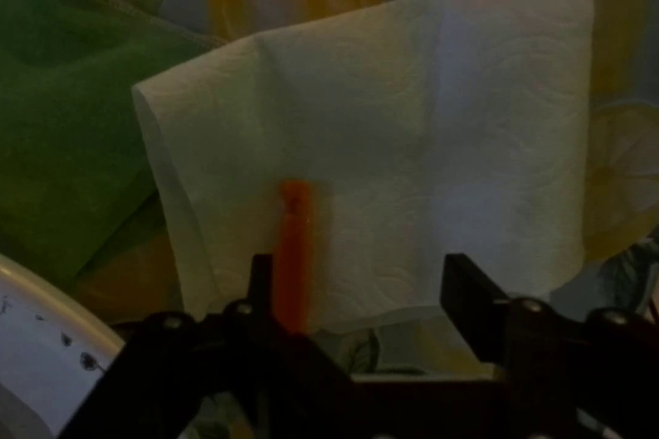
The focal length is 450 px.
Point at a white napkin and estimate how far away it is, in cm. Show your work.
Pixel: (374, 122)
Endpoints: (162, 204), (587, 127)
Size in pixels = √((587 − 162)² + (204 − 127)²) = 432 px
Real size ≈ 17.6 cm
Distance from the camera = focal length × real size ÷ size in pixels = 450 × 17.6 ÷ 432 = 18.3 cm
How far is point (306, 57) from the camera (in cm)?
16.4
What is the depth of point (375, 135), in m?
0.179
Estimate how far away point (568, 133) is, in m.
0.181
